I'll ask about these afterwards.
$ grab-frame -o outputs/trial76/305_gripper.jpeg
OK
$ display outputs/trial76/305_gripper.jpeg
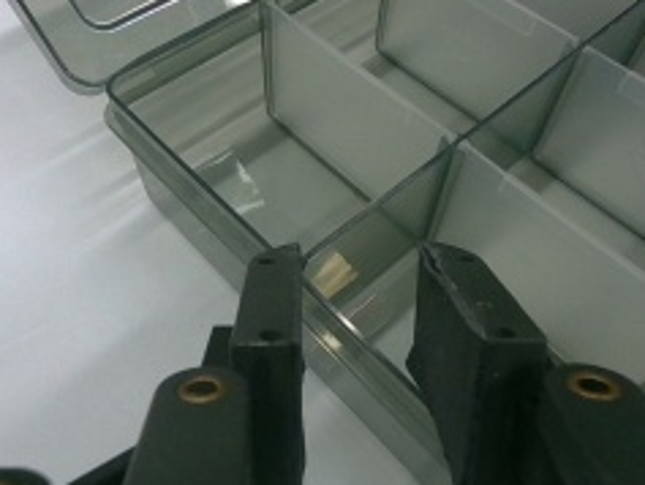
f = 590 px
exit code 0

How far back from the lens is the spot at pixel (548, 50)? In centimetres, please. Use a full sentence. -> The range from the camera to the spot at pixel (548, 50) is 15.3 centimetres.
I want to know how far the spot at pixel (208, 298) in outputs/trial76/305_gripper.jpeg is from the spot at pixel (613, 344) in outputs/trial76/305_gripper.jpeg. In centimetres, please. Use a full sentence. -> The direct distance between the spot at pixel (208, 298) in outputs/trial76/305_gripper.jpeg and the spot at pixel (613, 344) in outputs/trial76/305_gripper.jpeg works out to 9.4 centimetres.
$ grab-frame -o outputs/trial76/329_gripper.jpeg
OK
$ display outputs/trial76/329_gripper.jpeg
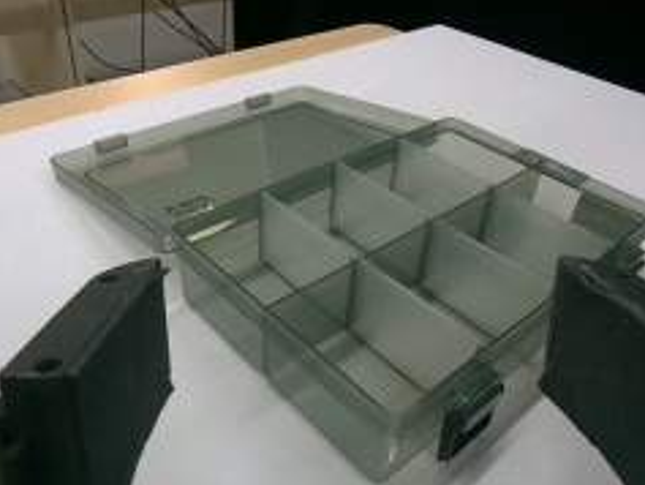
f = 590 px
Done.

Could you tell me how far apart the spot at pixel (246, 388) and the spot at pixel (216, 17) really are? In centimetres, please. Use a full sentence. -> The 3D distance between the spot at pixel (246, 388) and the spot at pixel (216, 17) comes to 207.2 centimetres.
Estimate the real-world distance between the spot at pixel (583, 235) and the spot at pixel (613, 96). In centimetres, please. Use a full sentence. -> Going straight from the spot at pixel (583, 235) to the spot at pixel (613, 96) covers 31.9 centimetres.
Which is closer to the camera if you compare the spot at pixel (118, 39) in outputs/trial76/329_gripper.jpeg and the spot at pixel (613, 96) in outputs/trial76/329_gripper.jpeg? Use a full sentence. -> Comparing the spot at pixel (118, 39) in outputs/trial76/329_gripper.jpeg and the spot at pixel (613, 96) in outputs/trial76/329_gripper.jpeg, the smaller distance from the camera belongs to the spot at pixel (613, 96) in outputs/trial76/329_gripper.jpeg.
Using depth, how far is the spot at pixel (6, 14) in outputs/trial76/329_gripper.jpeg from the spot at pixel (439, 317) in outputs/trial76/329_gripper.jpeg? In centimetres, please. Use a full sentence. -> The distance from the spot at pixel (6, 14) in outputs/trial76/329_gripper.jpeg to the spot at pixel (439, 317) in outputs/trial76/329_gripper.jpeg is 165.6 centimetres.
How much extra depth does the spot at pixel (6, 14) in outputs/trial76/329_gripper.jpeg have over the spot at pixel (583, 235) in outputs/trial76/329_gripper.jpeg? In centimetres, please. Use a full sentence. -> The camera's distance to the spot at pixel (6, 14) in outputs/trial76/329_gripper.jpeg is greater than its distance to the spot at pixel (583, 235) in outputs/trial76/329_gripper.jpeg by 123.1 centimetres.
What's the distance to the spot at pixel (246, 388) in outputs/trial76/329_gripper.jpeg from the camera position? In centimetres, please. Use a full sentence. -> From the lens, the spot at pixel (246, 388) in outputs/trial76/329_gripper.jpeg is about 23.1 centimetres away.
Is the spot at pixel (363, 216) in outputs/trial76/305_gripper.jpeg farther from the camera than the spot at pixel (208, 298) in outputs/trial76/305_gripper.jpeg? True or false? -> false
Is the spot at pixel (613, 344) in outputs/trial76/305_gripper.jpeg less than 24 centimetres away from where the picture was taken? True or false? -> true
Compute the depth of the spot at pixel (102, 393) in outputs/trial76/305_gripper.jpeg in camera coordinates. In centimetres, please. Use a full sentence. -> The distance between the camera and the spot at pixel (102, 393) in outputs/trial76/305_gripper.jpeg comes out to 13.5 centimetres.
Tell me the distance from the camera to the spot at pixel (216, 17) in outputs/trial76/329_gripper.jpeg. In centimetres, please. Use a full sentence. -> From where the picture was taken, the spot at pixel (216, 17) in outputs/trial76/329_gripper.jpeg is about 208.9 centimetres away.
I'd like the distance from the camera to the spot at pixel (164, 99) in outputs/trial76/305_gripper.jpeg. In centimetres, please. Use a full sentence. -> In camera coordinates, the spot at pixel (164, 99) in outputs/trial76/305_gripper.jpeg has a depth of 14.7 centimetres.
